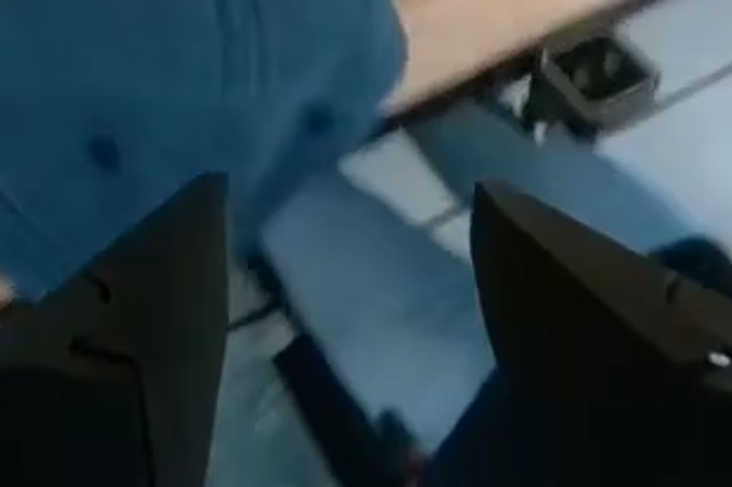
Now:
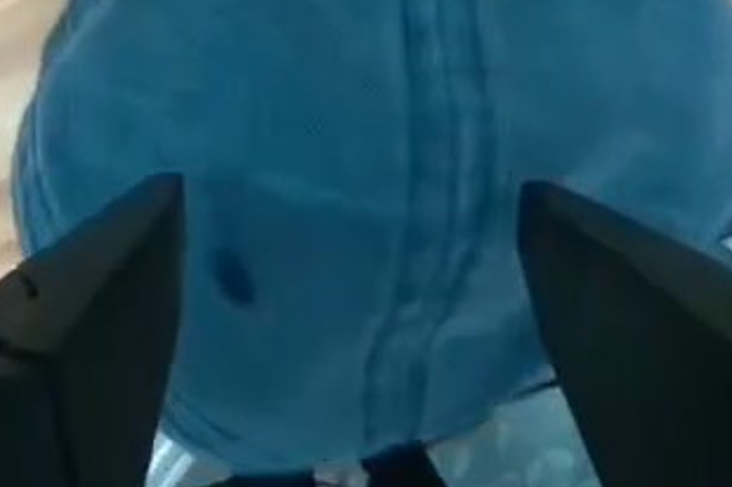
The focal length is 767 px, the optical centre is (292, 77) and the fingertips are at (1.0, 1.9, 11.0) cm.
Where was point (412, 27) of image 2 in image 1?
out of view
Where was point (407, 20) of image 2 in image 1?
out of view
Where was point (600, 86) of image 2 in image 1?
[327, 21]
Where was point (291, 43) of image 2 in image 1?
out of view
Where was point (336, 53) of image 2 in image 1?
[179, 3]
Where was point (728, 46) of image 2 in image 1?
[380, 1]
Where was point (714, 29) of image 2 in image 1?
out of view
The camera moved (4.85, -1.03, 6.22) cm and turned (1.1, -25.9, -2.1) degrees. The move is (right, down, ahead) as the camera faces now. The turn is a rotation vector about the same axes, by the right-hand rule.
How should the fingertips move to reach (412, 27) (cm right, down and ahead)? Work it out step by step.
Match in image 1: out of view, so can't triangulate
Estimated depth ≈ 11.0 cm
Right of the camera = (x − centre x) × depth ÷ focal length = (412 − 292) × 11.0 ÷ 767 = 1.7 cm
Down from the camera = (y − centre y) × depth ÷ focal length = (27 − 77) × 11.0 ÷ 767 = -0.7 cm
From the fingertips = (right, down, depth) − fingertips = (1.7, -0.7, 11.0) − (1.0, 1.9, 11.0) = (0.7, -2.6, 0.0) cm
Is that point where the fingertips would close? no
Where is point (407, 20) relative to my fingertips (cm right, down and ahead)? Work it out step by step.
Match in image 1: out of view, so can't triangulate
Estimated depth ≈ 11.1 cm
Right of the camera = (x − centre x) × depth ÷ focal length = (407 − 292) × 11.1 ÷ 767 = 1.7 cm
Down from the camera = (y − centre y) × depth ÷ focal length = (20 − 77) × 11.1 ÷ 767 = -0.8 cm
From the fingertips = (right, down, depth) − fingertips = (1.7, -0.8, 11.1) − (1.0, 1.9, 11.0) = (0.7, -2.7, 0.1) cm
Is that point where the fingertips would close? no
